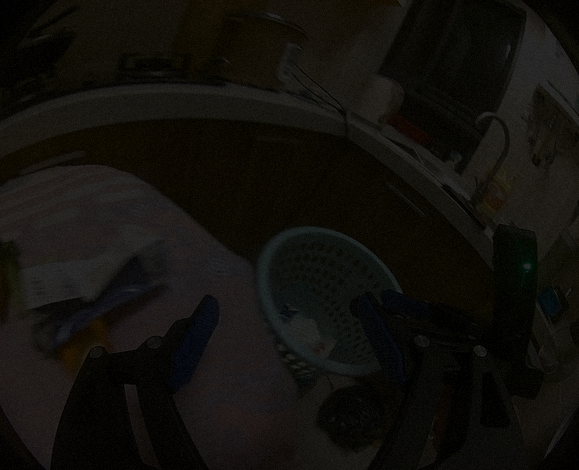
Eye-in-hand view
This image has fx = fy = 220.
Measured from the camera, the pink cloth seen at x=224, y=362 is 15.3cm away.
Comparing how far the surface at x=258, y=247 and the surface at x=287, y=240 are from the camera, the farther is the surface at x=258, y=247.
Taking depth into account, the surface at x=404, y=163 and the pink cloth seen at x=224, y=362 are 57.5cm apart.
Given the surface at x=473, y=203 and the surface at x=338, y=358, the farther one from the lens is the surface at x=473, y=203.
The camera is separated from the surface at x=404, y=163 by 49.9cm.
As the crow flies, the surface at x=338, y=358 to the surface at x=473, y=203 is 77.7cm.
